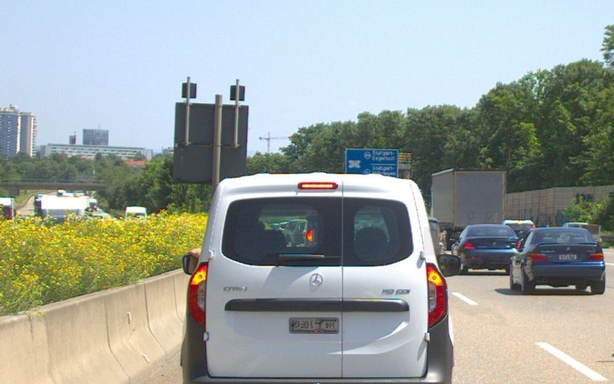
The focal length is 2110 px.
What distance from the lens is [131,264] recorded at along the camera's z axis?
1993cm

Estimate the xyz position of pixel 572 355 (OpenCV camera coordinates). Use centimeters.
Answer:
(293, 179, 2323)

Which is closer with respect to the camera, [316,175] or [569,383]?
[316,175]

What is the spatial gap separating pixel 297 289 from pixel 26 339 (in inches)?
72.3

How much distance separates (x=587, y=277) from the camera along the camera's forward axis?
4164cm

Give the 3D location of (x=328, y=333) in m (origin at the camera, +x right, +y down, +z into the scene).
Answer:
(0.13, 0.87, 13.15)

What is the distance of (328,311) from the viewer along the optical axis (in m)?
13.1

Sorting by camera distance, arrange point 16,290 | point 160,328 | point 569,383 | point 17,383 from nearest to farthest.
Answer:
point 17,383 → point 16,290 → point 569,383 → point 160,328

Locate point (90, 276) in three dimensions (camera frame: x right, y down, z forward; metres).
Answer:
(-1.74, 0.68, 17.09)

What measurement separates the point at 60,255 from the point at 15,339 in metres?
3.77

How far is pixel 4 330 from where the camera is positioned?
42.0 ft

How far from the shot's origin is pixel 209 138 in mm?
52593

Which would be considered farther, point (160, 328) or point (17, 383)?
point (160, 328)

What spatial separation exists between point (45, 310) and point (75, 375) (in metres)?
0.70

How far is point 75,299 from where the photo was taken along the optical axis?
16.9m

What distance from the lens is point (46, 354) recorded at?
14.3m

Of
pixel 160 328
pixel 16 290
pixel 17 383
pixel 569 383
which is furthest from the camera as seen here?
pixel 160 328

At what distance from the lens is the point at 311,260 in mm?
13114

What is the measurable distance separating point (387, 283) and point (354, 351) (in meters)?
0.48

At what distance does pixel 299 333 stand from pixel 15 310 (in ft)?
6.81

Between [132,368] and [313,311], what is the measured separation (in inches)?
204

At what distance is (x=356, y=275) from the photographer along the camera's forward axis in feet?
43.0
